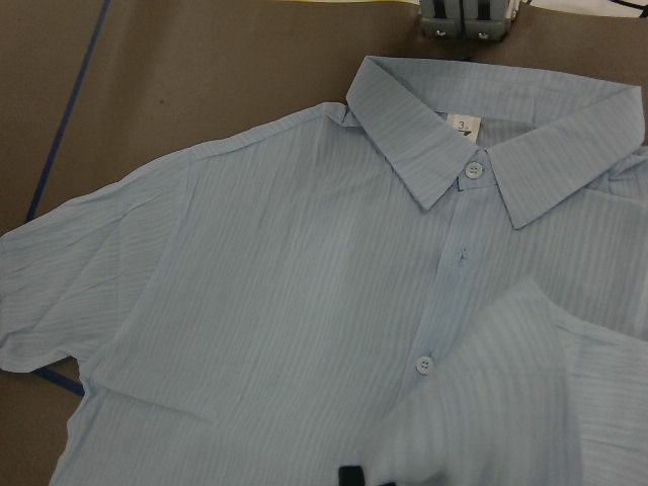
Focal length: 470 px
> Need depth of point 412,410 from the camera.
21.1 cm
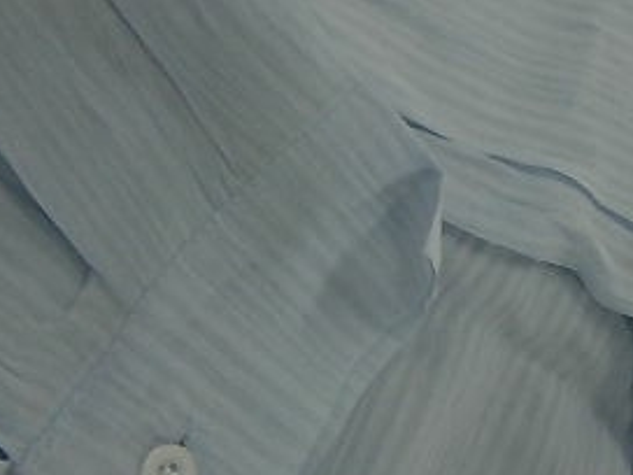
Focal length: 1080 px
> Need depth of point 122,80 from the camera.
22.8 cm
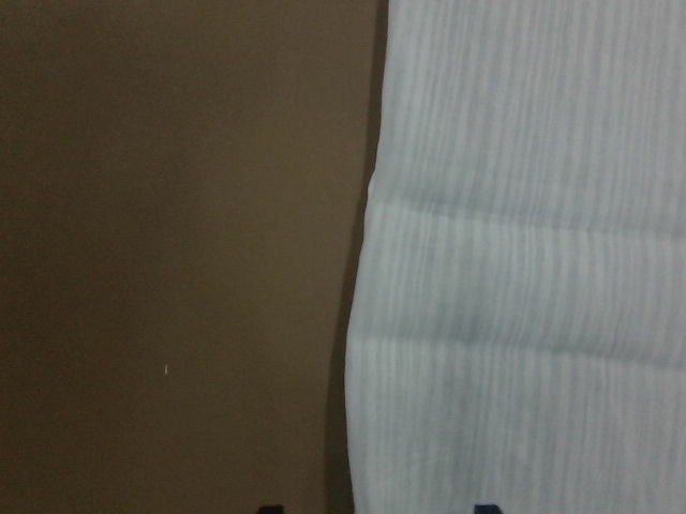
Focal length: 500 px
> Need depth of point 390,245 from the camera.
16.1 cm
